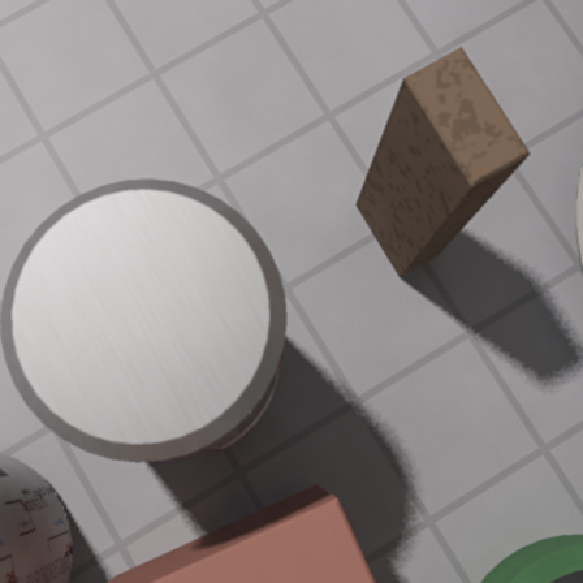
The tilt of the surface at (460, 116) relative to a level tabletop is 0°.
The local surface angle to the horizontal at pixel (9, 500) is 90°.
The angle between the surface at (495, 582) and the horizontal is 90°.
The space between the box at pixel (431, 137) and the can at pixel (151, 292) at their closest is 51 millimetres.
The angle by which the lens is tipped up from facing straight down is 11°.
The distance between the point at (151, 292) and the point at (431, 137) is 82 millimetres.
